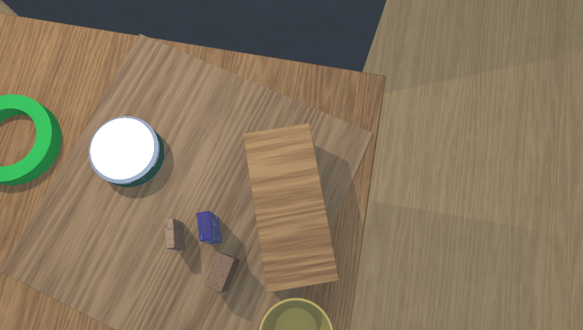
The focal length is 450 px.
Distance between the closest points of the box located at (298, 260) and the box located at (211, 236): 5.0 cm
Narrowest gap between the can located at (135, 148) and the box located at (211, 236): 8.7 cm
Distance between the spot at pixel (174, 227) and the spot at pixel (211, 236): 5.2 cm
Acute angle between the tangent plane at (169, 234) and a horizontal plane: 0°
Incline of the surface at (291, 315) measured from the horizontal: 0°
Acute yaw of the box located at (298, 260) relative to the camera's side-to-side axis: 80°
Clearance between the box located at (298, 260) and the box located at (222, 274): 3.1 cm
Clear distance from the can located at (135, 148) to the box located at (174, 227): 6.4 cm
